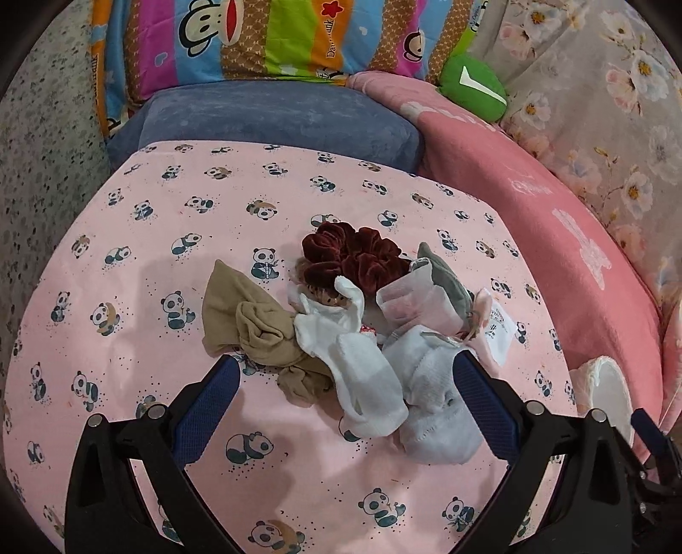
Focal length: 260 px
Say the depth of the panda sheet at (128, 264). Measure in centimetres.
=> 18 cm
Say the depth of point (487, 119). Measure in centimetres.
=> 91 cm
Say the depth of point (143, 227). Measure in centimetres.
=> 21 cm
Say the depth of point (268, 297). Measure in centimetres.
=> 16 cm
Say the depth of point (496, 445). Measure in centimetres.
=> 7 cm
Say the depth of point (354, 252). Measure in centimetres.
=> 21 cm
